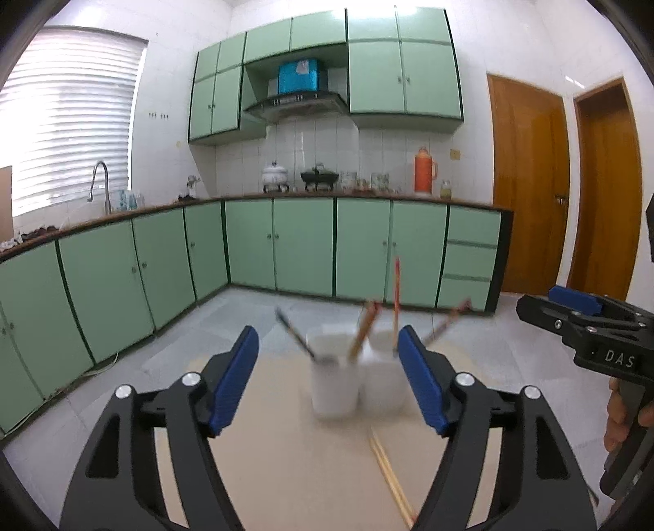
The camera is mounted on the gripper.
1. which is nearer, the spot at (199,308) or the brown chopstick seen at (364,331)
brown chopstick seen at (364,331)
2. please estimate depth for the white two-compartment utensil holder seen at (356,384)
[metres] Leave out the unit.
0.31
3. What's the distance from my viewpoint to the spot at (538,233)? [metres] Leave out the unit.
1.67
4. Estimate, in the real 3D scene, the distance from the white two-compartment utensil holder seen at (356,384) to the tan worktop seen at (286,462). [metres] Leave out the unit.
0.14
